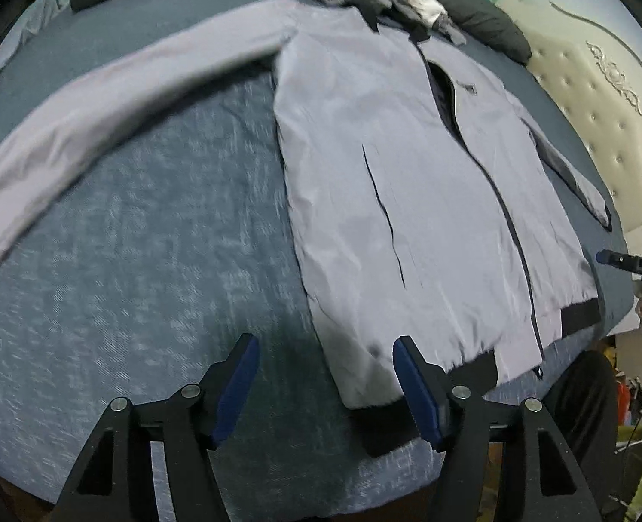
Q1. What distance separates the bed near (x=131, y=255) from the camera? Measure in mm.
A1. approx. 141 mm

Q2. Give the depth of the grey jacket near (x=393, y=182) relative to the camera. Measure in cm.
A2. approx. 21.4 cm

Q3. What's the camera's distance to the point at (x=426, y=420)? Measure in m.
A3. approx. 0.068 m

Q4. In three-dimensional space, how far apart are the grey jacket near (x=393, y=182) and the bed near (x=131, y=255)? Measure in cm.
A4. approx. 21.0 cm

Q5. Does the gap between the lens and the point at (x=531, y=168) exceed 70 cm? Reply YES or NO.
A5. NO

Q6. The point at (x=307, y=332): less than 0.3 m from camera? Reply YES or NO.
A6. YES

